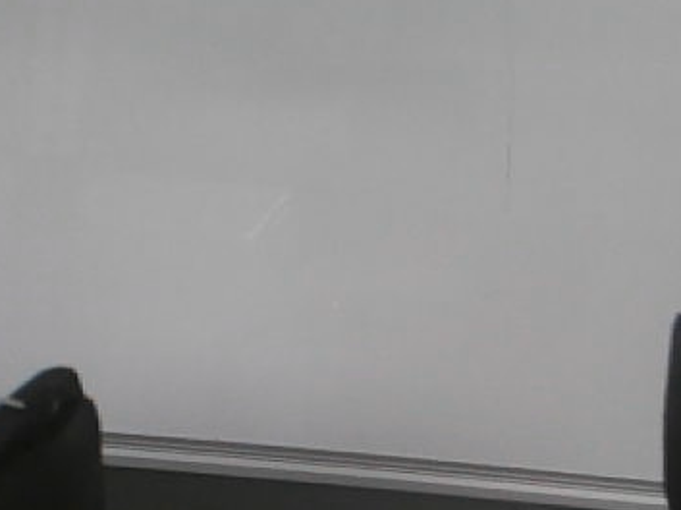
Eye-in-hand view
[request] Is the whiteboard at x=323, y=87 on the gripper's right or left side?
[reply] Should be left.
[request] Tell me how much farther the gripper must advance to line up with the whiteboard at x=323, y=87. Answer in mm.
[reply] 225 mm.
